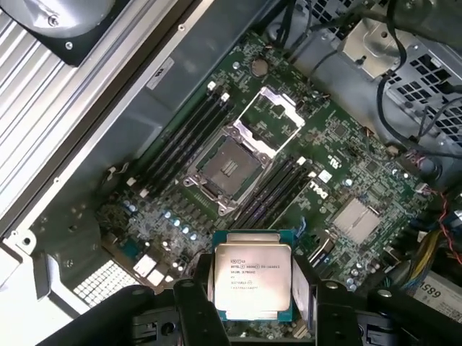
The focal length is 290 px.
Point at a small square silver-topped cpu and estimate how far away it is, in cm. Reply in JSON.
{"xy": [253, 270], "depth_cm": 15.7}
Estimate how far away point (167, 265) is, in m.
0.35
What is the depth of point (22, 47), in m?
0.36
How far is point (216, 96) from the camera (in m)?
0.33
